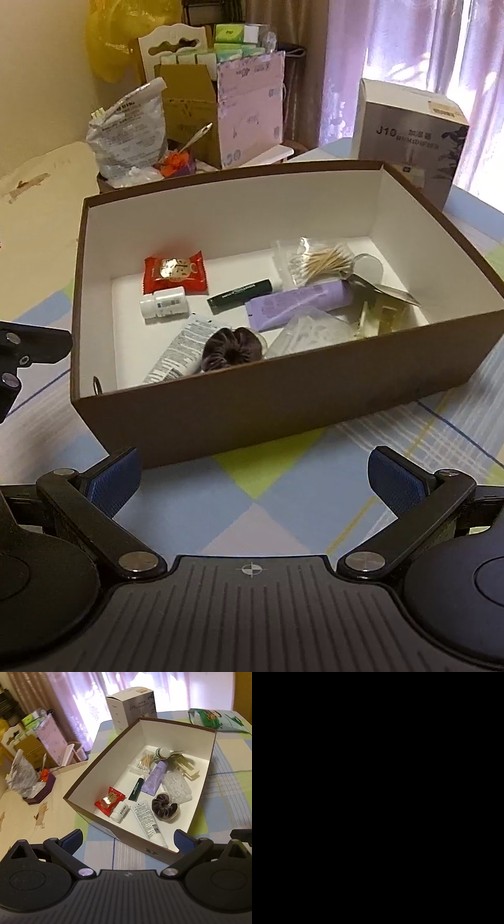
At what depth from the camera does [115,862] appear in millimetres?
299

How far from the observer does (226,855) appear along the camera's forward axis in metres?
0.06

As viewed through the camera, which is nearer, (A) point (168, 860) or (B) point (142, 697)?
(A) point (168, 860)

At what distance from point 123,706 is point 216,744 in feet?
1.17

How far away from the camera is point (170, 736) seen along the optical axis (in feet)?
1.36

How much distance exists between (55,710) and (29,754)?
2.592 ft

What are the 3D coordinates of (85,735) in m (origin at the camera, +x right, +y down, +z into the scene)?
(-0.499, -0.767, 1.618)

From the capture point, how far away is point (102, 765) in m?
0.35

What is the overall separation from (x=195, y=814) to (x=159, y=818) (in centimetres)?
9.0

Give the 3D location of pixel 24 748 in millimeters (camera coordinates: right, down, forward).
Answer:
(-802, -380, 878)

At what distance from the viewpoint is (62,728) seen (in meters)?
1.55

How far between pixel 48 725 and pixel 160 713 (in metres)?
0.96

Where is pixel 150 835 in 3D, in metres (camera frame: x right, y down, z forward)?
(0.051, 0.079, 0.291)

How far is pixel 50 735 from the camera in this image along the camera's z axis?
1.03 metres

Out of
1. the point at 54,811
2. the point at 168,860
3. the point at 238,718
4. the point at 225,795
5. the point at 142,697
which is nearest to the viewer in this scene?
the point at 168,860

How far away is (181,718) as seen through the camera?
0.57 meters

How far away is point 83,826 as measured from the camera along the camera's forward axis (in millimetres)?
372

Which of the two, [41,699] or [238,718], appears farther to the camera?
[41,699]

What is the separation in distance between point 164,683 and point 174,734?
3.958ft

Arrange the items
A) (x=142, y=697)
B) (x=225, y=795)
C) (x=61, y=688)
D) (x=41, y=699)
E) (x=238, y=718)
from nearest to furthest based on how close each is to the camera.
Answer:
(x=225, y=795), (x=142, y=697), (x=238, y=718), (x=61, y=688), (x=41, y=699)

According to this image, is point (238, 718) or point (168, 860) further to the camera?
point (238, 718)

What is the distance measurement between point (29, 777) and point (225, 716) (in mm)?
1261

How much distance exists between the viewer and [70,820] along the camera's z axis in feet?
2.41
